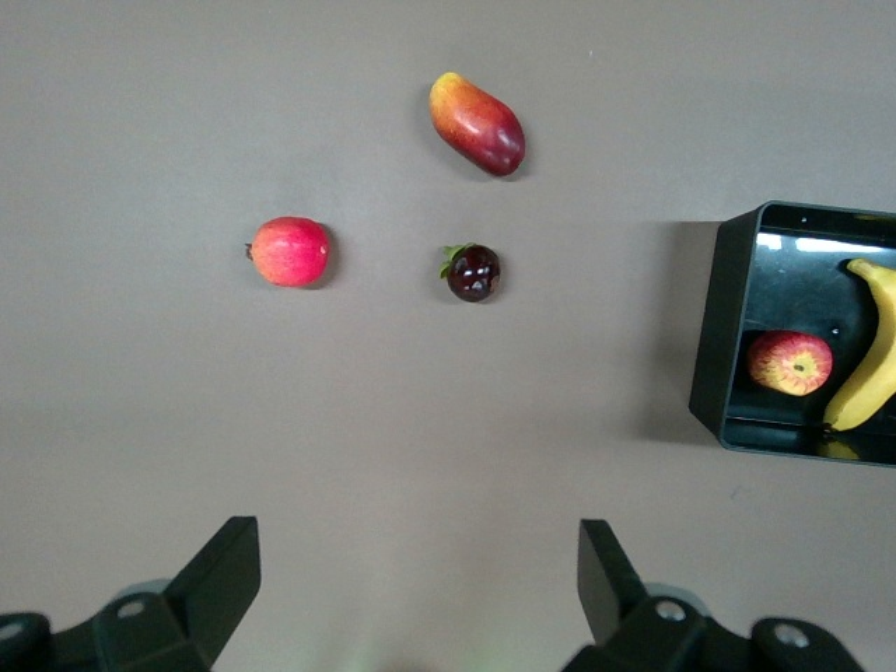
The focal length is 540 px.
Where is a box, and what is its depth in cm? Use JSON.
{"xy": [779, 276], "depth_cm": 60.7}
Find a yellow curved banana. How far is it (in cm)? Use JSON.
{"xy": [870, 388], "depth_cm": 57.3}
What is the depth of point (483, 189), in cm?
60.3
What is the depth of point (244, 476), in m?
0.658
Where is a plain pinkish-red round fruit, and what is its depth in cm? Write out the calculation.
Location: (287, 251)
Edge pixels: (247, 251), (328, 251)
Size in pixels = 328 - 247 = 81 px
True size ≈ 8.4 cm
Depth = focal length * true size / size in pixels = 540 * 8.4 / 81 = 56.0 cm
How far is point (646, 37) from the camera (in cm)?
57.8
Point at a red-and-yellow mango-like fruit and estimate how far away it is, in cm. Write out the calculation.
Location: (471, 119)
Edge pixels: (430, 94), (523, 156)
Size in pixels = sqrt((523 - 430)^2 + (156 - 94)^2) = 112 px
True size ≈ 11.4 cm
Depth = focal length * true size / size in pixels = 540 * 11.4 / 112 = 55.0 cm
